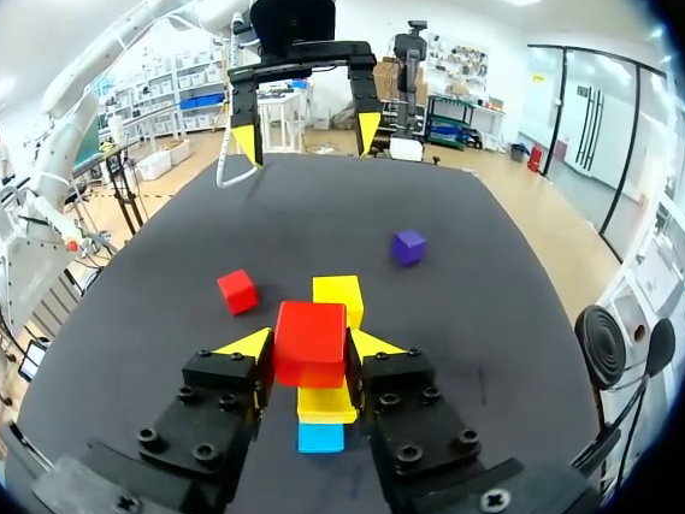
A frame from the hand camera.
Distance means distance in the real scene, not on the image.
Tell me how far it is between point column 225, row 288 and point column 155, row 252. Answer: 174 mm
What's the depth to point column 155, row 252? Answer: 299 mm
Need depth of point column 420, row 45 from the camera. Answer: 1633 mm
